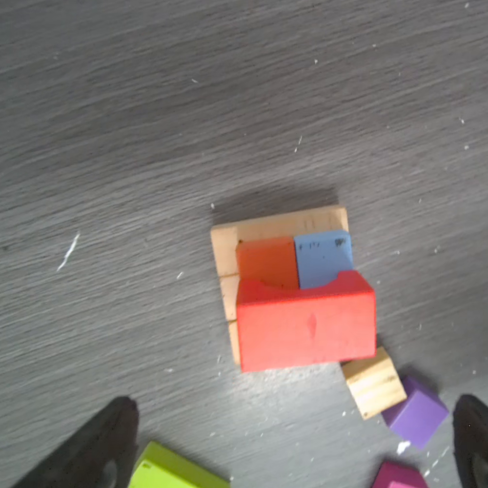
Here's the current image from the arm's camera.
Would nudging the camera rightward bring the blue block at pixel [323, 250] closer to the middle of the view?
Answer:
yes
Which side of the image centre has room free of the blue block at pixel [323, 250], right or left?
Answer:
left
